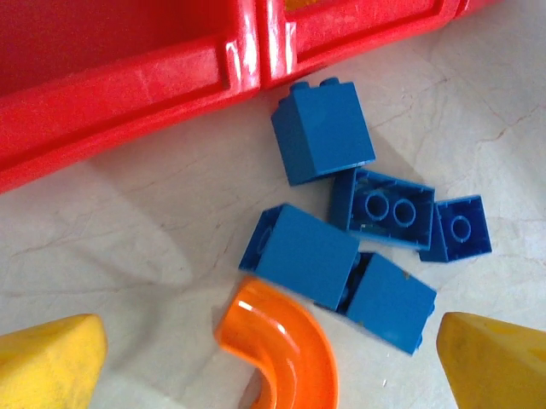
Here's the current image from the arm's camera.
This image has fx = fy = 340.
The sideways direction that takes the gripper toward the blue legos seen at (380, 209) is right.
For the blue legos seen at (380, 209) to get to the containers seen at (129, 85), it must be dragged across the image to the left.
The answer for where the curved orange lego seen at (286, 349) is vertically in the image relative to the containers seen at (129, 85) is down.
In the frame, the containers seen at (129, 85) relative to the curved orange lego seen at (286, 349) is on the left.
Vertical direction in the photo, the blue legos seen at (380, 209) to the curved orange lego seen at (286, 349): down.
